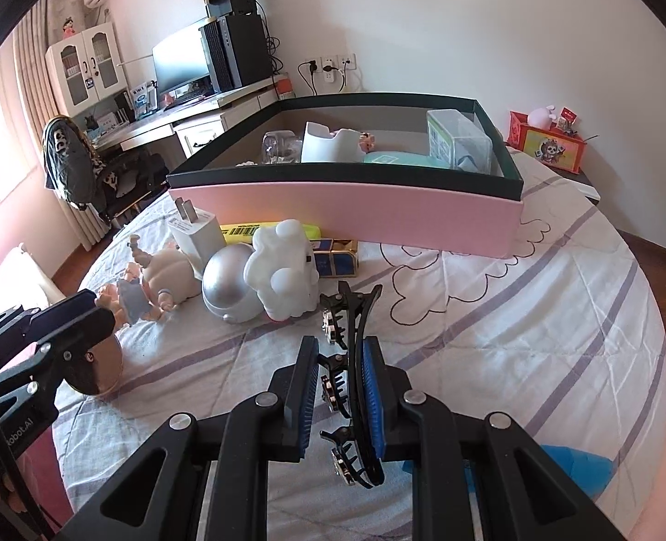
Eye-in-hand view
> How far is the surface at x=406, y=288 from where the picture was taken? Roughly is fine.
Estimated at 17cm.
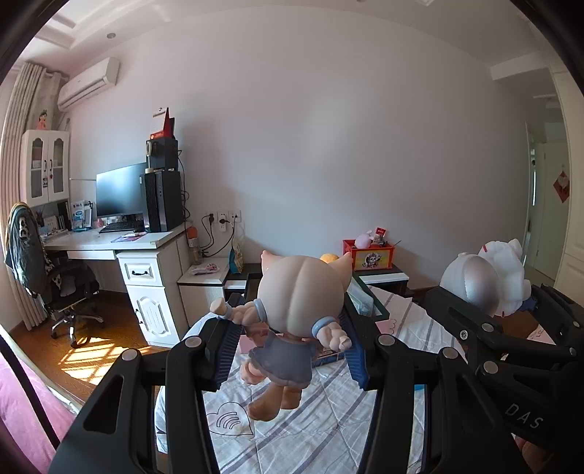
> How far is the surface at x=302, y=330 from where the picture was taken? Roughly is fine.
Estimated at 9cm.
